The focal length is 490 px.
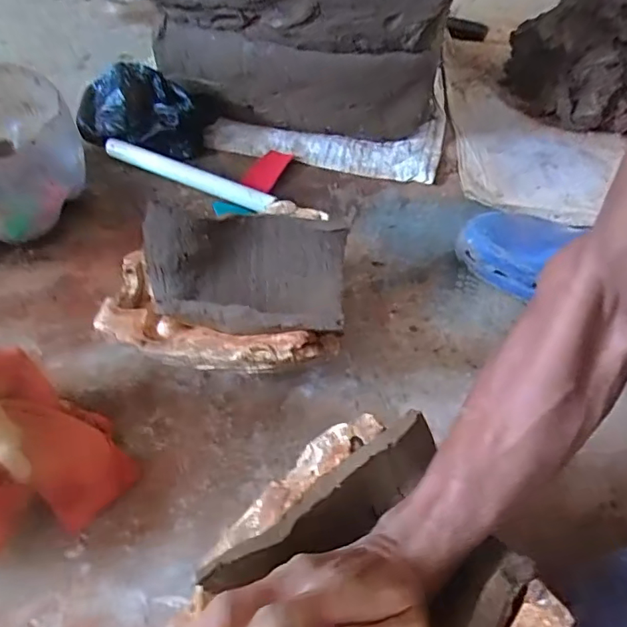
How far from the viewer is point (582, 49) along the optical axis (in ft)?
2.394

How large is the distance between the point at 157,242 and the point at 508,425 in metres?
0.346

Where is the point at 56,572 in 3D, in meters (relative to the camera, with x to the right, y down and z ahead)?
(-0.203, 0.204, 0.377)

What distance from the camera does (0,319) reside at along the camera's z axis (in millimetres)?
506

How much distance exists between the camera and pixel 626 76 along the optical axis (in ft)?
2.356

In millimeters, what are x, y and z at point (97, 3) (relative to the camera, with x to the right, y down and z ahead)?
(-466, -668, 1026)

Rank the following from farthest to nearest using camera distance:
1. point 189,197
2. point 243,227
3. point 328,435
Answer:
point 189,197
point 243,227
point 328,435

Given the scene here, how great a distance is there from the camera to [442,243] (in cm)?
61.5

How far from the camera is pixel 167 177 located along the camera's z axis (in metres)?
0.661

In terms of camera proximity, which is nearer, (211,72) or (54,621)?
(54,621)

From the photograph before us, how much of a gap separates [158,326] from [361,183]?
1.228 feet

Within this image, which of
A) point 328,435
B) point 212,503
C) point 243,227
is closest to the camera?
point 328,435

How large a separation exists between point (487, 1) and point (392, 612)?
4.276 feet

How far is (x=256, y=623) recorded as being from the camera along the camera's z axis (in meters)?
0.230

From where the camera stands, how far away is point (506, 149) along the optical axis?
0.733m

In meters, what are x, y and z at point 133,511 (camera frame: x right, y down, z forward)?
(-0.153, 0.168, 0.409)

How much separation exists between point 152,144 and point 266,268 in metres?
0.323

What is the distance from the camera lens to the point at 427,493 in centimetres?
33.5

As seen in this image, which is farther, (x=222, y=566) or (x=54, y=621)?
(x=54, y=621)

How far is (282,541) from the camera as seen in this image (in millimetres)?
328

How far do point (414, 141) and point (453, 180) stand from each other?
0.312 ft

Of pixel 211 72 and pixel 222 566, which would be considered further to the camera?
pixel 211 72

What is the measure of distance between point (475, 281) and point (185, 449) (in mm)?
373
